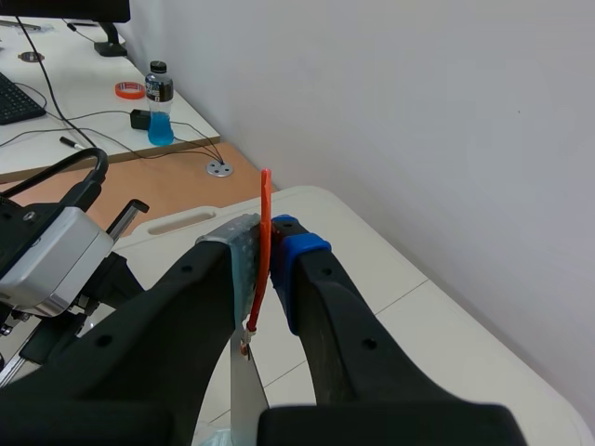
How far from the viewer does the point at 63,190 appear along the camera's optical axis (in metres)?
0.821

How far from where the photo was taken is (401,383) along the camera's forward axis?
57 mm

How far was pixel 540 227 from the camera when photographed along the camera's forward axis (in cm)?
53.2

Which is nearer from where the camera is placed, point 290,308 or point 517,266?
point 290,308

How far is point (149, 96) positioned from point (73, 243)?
831 mm

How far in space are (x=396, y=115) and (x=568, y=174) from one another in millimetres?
286

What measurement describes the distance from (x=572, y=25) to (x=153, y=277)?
1.972 ft

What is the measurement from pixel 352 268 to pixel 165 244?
0.272m

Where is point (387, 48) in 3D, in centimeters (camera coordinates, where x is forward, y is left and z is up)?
(62.9, -14.6, 29.9)

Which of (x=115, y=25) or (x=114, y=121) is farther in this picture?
(x=115, y=25)

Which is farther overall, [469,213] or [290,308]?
[469,213]

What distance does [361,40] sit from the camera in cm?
66.2

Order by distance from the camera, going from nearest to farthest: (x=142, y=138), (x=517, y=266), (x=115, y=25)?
(x=517, y=266), (x=142, y=138), (x=115, y=25)

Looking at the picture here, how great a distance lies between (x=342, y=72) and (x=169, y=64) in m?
0.814

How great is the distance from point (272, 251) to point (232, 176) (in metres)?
0.907

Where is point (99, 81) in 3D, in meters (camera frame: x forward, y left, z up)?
(1.195, 0.678, 0.463)

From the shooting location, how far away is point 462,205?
0.616 m

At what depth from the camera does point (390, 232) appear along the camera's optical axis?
753 millimetres

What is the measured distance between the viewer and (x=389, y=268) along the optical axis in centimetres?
56.6

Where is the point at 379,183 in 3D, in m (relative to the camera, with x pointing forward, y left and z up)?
(0.736, -0.155, 0.075)

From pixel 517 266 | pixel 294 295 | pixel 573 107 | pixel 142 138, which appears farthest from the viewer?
pixel 142 138

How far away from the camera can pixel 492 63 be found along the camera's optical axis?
0.514 m

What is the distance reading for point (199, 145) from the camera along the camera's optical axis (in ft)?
3.510
